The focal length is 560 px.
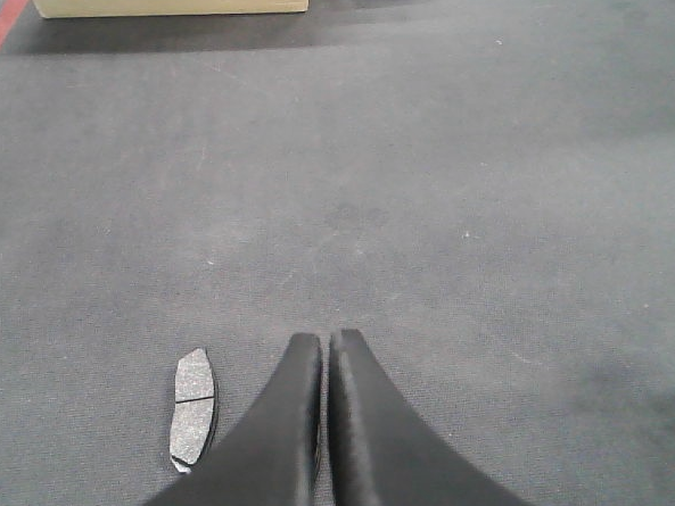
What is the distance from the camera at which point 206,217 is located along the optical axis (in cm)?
63.0

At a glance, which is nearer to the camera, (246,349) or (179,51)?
(246,349)

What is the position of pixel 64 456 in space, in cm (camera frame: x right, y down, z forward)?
(-21.9, 16.3, 45.8)

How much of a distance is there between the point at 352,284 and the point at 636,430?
26.9cm

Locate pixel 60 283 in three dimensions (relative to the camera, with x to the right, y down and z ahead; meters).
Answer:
(-0.280, 0.031, 0.571)

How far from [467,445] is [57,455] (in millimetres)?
328

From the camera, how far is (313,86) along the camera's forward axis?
80.0cm

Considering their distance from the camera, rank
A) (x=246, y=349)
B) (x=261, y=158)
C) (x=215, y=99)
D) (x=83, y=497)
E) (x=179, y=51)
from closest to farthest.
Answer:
(x=83, y=497)
(x=246, y=349)
(x=261, y=158)
(x=215, y=99)
(x=179, y=51)

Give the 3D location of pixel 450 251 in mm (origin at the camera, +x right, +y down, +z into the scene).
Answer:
(118, -2, 593)

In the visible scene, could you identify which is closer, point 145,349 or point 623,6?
point 145,349

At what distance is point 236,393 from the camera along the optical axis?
1.617 feet

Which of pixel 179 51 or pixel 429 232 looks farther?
pixel 179 51

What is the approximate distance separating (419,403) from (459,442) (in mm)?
44

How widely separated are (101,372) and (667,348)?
0.50 m

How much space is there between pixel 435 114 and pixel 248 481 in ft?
2.38

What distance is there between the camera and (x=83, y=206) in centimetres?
64.4

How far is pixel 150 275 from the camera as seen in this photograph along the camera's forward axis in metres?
0.58

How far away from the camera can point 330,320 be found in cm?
54.0

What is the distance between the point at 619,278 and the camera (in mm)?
567

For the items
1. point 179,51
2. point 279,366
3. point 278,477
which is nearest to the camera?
point 278,477

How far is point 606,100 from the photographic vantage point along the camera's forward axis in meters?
0.77

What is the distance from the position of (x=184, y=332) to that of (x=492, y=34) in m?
0.68

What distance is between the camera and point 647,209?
0.63 m
